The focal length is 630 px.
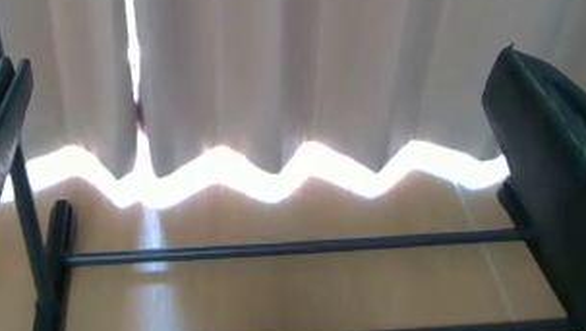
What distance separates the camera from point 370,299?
3.100ft

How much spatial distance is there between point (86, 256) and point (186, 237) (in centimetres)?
15.8

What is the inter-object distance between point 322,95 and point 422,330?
0.380 meters

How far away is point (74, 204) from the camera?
101.6 centimetres

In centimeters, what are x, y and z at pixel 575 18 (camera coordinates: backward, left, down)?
(-95.8, -40.6, -21.7)

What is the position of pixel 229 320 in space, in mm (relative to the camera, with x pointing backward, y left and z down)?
(-897, 93, 213)

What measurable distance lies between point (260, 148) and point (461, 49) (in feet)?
1.161

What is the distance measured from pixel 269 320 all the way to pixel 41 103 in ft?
1.652

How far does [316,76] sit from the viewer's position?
1007 mm

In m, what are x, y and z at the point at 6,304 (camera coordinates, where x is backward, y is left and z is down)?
(-0.869, 0.408, 0.199)

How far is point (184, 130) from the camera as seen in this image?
103.8 cm

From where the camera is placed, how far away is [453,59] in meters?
1.002

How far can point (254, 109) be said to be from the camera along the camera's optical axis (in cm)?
101.7

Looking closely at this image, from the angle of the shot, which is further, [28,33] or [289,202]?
[289,202]

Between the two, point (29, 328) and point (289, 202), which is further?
point (289, 202)

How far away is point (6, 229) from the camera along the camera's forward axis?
3.161 feet

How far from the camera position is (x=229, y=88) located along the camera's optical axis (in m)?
1.001

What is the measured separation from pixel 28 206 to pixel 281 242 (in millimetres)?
401

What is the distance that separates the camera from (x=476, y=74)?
102.0 centimetres

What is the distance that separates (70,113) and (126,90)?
0.464 feet
